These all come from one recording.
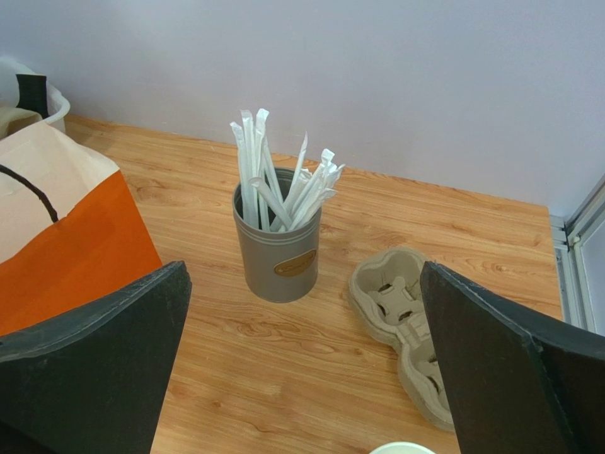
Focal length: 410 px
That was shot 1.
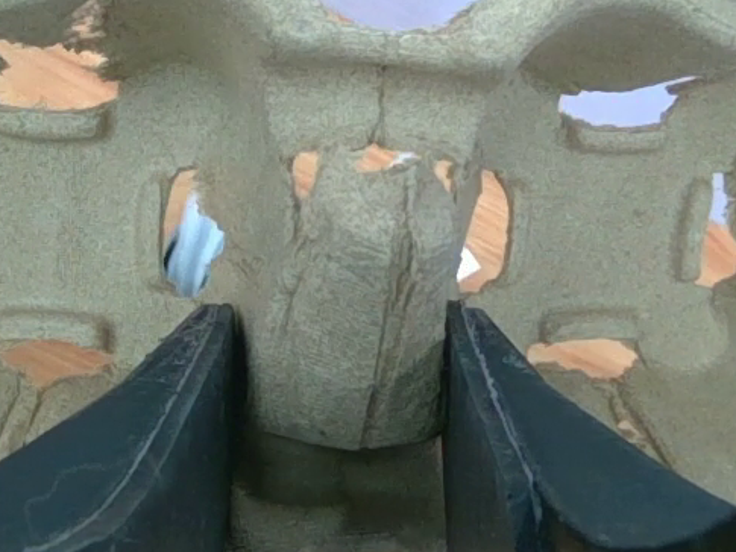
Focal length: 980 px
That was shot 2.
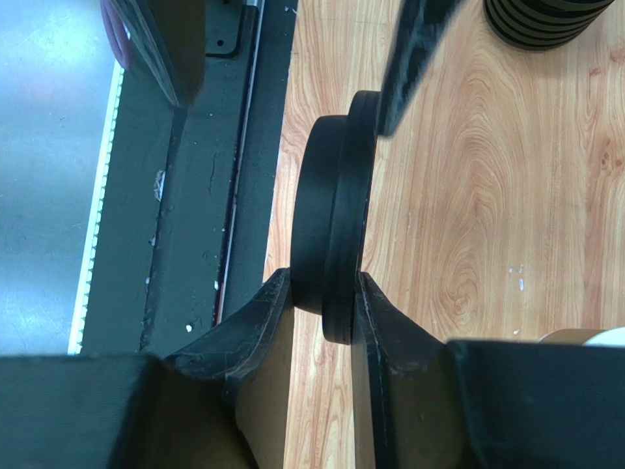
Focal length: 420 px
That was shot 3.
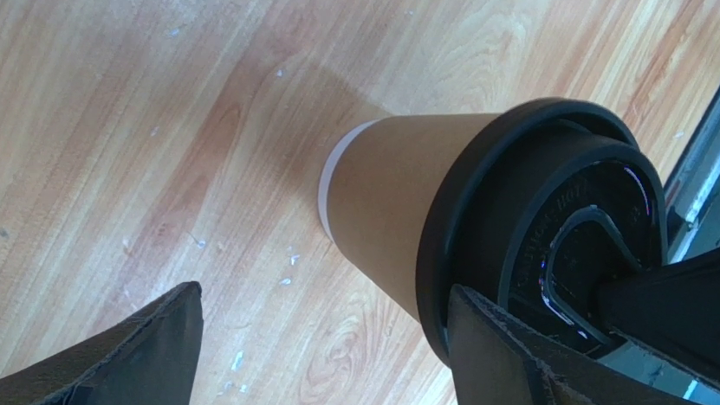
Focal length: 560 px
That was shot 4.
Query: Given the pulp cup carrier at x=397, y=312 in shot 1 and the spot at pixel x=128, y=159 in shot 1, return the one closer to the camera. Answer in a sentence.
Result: That would be the pulp cup carrier at x=397, y=312 in shot 1.
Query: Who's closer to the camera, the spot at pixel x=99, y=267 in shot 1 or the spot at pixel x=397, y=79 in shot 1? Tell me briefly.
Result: the spot at pixel x=99, y=267 in shot 1
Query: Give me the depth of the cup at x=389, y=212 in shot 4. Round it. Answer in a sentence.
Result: I'd estimate 7 in.
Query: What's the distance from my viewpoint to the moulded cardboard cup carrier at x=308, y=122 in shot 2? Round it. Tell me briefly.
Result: 5 in or so.
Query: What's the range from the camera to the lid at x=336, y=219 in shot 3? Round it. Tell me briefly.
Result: Maybe 5 in.
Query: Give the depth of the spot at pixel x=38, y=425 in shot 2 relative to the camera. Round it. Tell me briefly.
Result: Roughly 6 in from the viewpoint.
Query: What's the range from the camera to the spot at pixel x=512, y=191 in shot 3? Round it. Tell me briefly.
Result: Approximately 13 in.
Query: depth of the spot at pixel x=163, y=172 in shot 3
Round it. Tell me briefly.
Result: Close to 15 in.
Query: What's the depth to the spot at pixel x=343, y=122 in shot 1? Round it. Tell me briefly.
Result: Roughly 26 in from the viewpoint.
